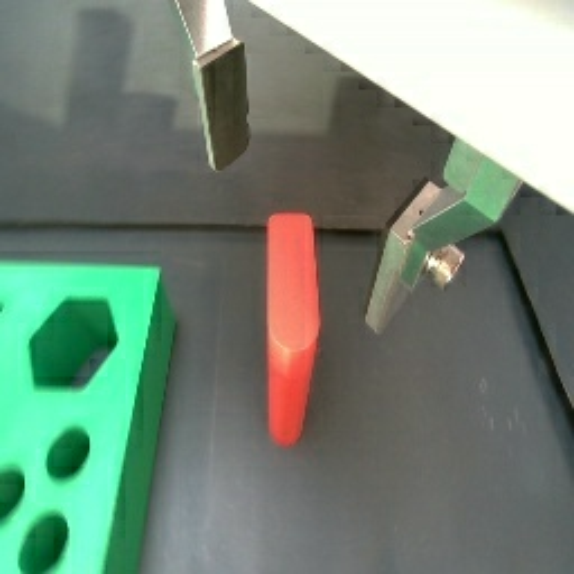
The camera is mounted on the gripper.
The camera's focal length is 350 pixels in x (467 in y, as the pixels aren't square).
Tell me how far into the scene pixel (115, 339) sits, measured from the camera. Tell me briefly.
Close to 25.4cm.
what is distance of pixel (476, 283) to the camera
Tell me briefly.
Close to 29.9cm.
How much distance separates the camera from pixel (505, 503)? Tell me briefly.
Roughly 22.1cm from the viewpoint.
Give me the depth of pixel (135, 400). Tell me briefly.
19.7cm, roughly.
How far does the camera sit from pixel (427, 409)? Tell me briefly.
24.8cm.
Is pixel (124, 220) at a shallower depth than pixel (308, 539)? True or false?
false
Let me check the distance from pixel (124, 220) to pixel (427, 409). Tell me briefly.
Roughly 27.3cm.
